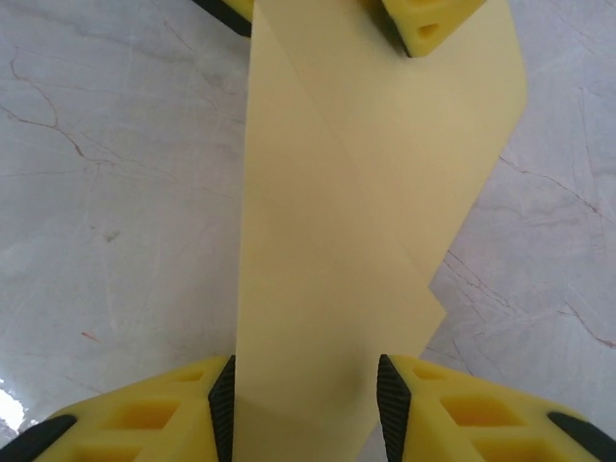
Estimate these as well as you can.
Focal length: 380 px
[INFO] camera range to pixel <326, 300> (centimetres): 10.5
[INFO] pixel <496, 317> distance from lens (centimetres): 13.5
[INFO] estimated depth of pixel <14, 204> (centimetres): 10.5
[INFO] pixel <338, 410> z-depth (centimetres): 10.4
[INFO] camera-to-pixel <78, 267> distance (centimetres): 10.5
[INFO] pixel <277, 336> distance from viewpoint (centimetres): 9.8
[INFO] Euclidean pixel <326, 300>–pixel <496, 317> (centimetres): 7.0
